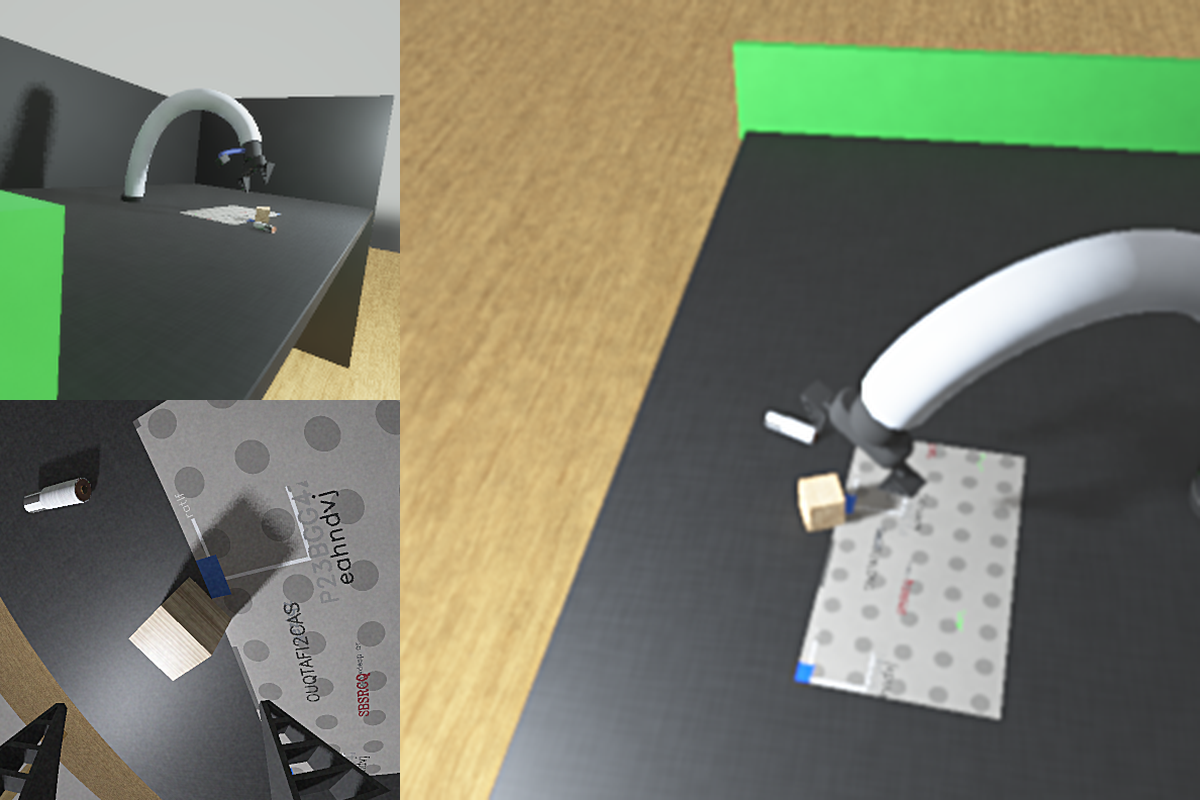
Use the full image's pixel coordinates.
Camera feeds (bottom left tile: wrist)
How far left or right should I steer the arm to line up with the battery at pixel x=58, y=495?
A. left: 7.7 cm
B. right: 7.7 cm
A. left: 7.7 cm
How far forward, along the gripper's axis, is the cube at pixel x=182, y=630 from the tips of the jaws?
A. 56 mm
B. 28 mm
A. 56 mm
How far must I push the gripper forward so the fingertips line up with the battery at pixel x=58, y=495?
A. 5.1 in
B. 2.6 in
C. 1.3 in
A. 5.1 in
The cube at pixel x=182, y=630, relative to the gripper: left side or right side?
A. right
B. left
A. right
